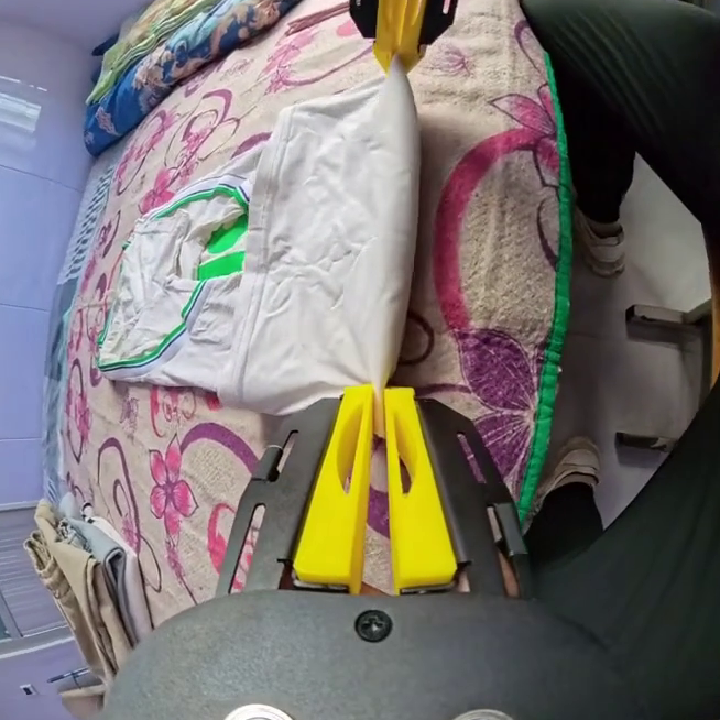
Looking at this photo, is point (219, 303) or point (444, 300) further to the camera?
point (219, 303)

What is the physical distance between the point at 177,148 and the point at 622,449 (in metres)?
1.397

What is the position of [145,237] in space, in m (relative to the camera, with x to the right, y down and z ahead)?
(-0.429, -0.251, 0.514)

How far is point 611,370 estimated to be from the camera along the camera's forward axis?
27.62 inches

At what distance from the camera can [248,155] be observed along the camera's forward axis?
14.81 inches

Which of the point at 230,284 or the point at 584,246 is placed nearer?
the point at 230,284

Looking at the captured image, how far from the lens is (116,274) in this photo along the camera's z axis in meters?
0.608

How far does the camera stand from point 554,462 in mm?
685

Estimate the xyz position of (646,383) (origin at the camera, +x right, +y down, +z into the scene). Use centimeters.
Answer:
(81.5, 4.8, 64.1)

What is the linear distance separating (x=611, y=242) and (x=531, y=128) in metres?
0.621

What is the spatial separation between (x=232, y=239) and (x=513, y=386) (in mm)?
369

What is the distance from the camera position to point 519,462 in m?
0.226

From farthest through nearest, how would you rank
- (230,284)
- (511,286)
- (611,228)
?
(611,228), (230,284), (511,286)

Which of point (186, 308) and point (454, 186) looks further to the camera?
point (186, 308)

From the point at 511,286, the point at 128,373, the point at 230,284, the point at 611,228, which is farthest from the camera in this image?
the point at 611,228

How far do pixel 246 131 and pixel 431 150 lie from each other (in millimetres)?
372

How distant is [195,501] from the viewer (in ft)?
1.187

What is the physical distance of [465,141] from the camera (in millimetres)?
248

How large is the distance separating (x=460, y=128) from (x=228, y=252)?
11.76 inches

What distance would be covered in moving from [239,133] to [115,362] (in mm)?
469

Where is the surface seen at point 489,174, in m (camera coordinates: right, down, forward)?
(0.116, -0.176, 0.245)

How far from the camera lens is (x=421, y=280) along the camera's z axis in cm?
24.8

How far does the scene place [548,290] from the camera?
24.3 cm
